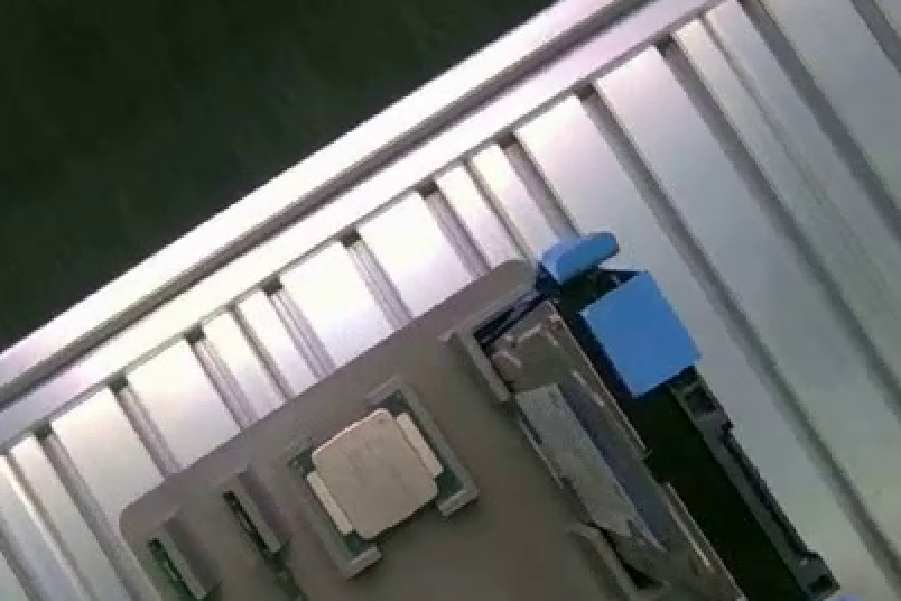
Sliding the grey holder seen at x=498, y=590 over to the hard drive would move it in the image in this vertical direction: up.
In terms of distance from the viewer, the square processor is, compared with the hard drive, farther.
depth from camera, the grey holder seen at x=498, y=590 vs the hard drive: farther
The direction the hard drive must move sideways to be horizontally centred in the image is left.
The way the grey holder seen at x=498, y=590 must go, vertically in the frame, to land at the square processor is up.
Since the hard drive won't move, the grey holder seen at x=498, y=590 must go to the right in the image to meet it.
In this photo, the way the square processor must go, left or right, to reach the hard drive is right.
